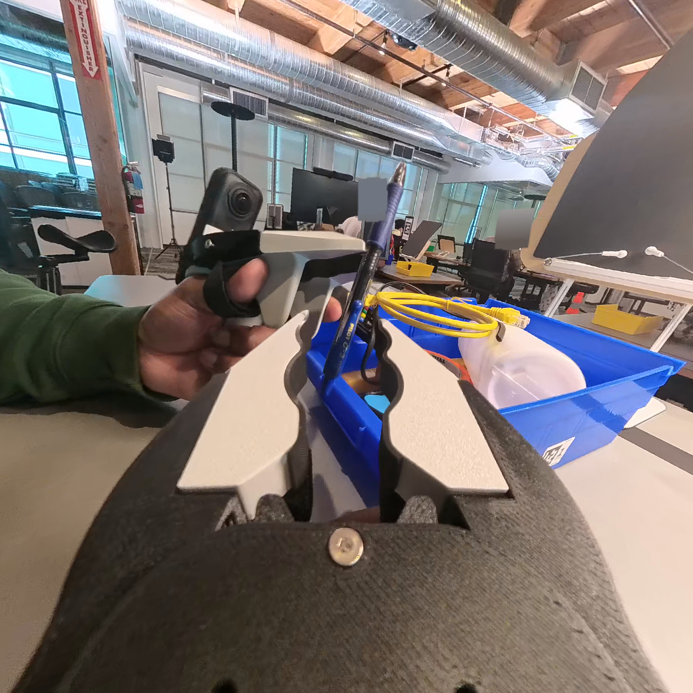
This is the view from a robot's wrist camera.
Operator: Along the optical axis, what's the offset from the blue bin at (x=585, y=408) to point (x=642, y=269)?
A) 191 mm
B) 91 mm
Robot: A) 191 mm
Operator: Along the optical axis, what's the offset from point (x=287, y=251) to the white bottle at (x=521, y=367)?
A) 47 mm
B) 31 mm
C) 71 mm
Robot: A) 47 mm
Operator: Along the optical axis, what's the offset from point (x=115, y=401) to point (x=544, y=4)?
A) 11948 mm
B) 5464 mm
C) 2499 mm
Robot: C) 2499 mm
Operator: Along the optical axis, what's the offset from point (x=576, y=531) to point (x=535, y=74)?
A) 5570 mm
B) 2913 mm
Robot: B) 2913 mm
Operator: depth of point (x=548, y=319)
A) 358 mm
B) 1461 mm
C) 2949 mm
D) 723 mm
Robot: A) 358 mm
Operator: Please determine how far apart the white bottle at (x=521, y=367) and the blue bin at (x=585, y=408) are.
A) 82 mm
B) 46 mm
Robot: B) 46 mm
